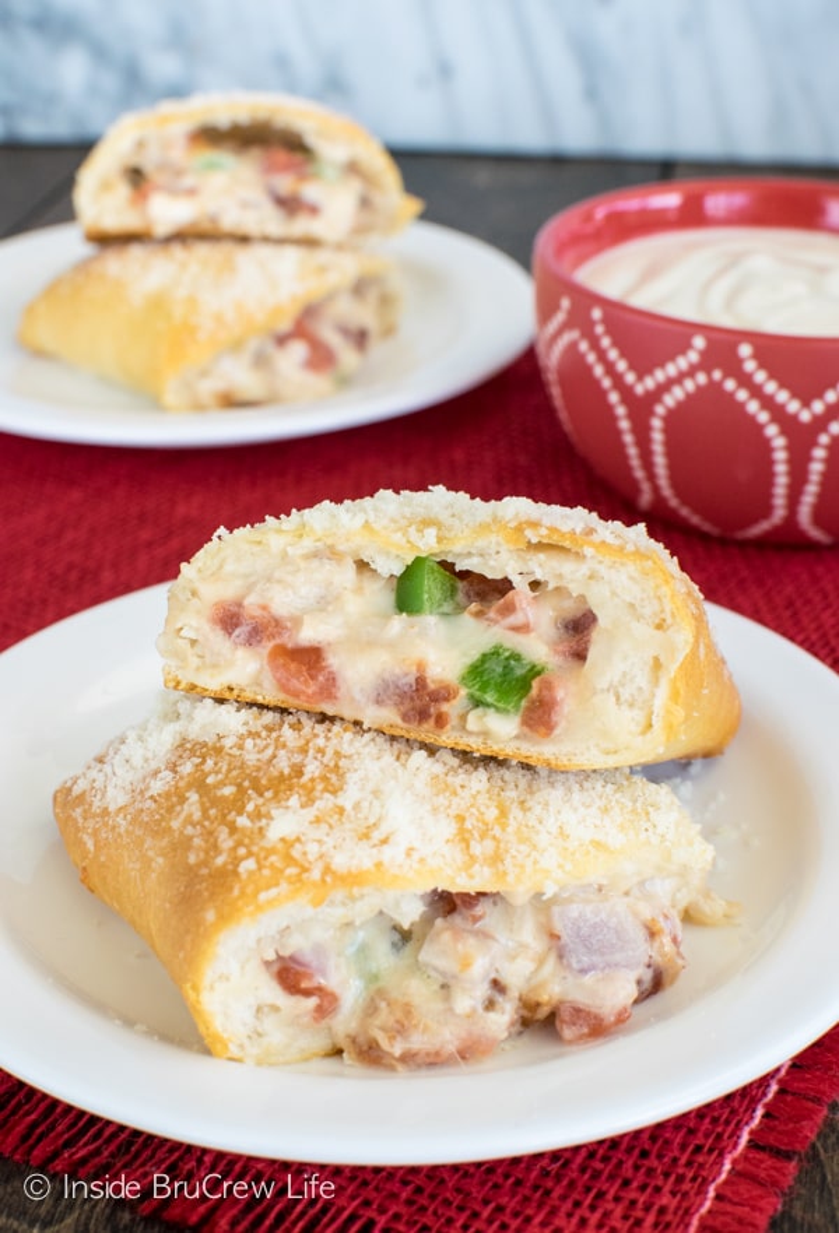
- Please tell me the depth of the green bell pepper piece at column 499, row 678 as seen from the camera. (in m) Leave out the unit.
= 0.419
- Please tell me the depth of the spot at pixel column 443, row 853 as seen from the camera. (in m) Leave out the unit.
= 0.381
- Please tell me the depth of the calzone half at column 379, row 885 as seen from the camera. (in m) Leave out the unit.
= 0.374
- Please tell me the depth of the spot at pixel column 221, row 1010 as seen from the camera. (in m) Leave out the unit.
= 0.375
- Please tell me the depth of the spot at pixel column 292, row 930 as seen from the camera. (in m) Leave out the unit.
= 0.384
